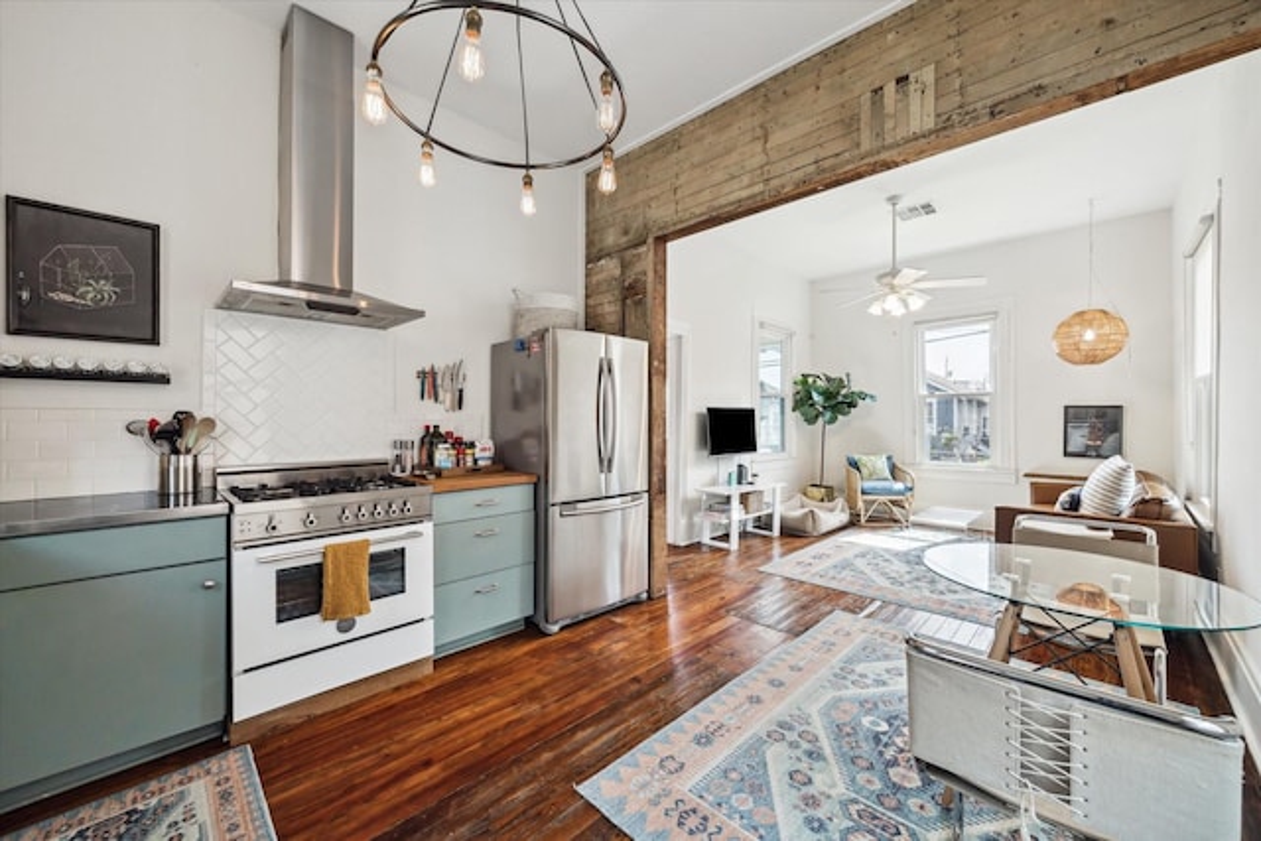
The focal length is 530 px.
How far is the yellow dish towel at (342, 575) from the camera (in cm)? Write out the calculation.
Endpoints: (345, 542), (345, 621)
True span ≈ 34.7 cm
Span in the image = 621 - 542 = 79 px
Depth = focal length × true span / span in the image = 530 × 34.7 / 79 = 232.8 cm
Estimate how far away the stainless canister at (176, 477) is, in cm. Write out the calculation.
Endpoints: (179, 453), (179, 496)
True span ≈ 18.9 cm
Span in the image = 496 - 453 = 43 px
Depth = focal length × true span / span in the image = 530 × 18.9 / 43 = 233.0 cm
